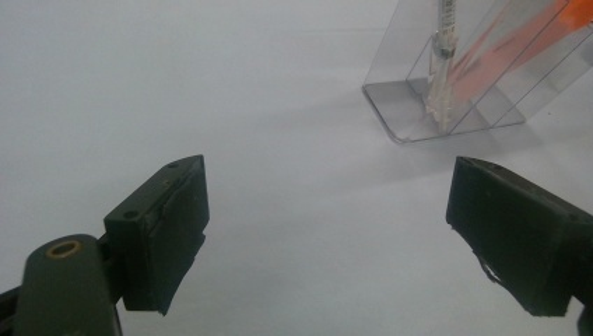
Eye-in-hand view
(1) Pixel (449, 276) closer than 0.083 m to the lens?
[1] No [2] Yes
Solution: [1]
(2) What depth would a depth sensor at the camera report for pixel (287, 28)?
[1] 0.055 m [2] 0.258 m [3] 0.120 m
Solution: [2]
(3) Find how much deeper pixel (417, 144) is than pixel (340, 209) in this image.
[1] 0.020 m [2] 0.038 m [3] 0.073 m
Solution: [2]
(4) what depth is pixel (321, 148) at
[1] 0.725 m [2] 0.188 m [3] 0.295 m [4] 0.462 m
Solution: [2]
